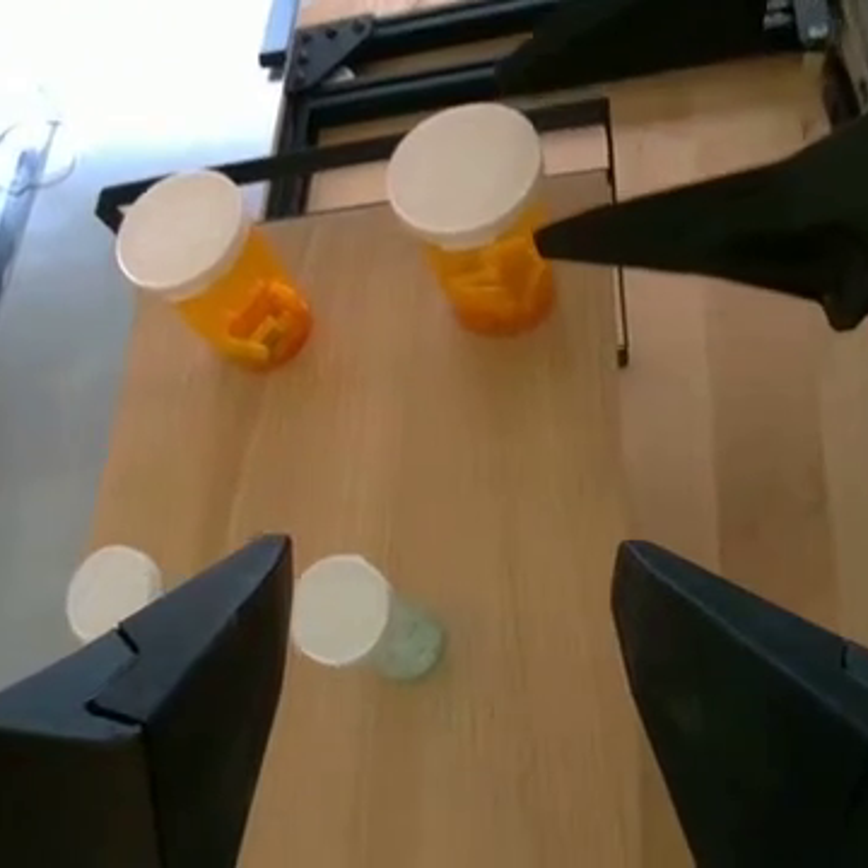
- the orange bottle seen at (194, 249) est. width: 41mm
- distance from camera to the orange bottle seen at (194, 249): 267mm
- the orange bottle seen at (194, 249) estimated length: 77mm
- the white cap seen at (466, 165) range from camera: 248mm
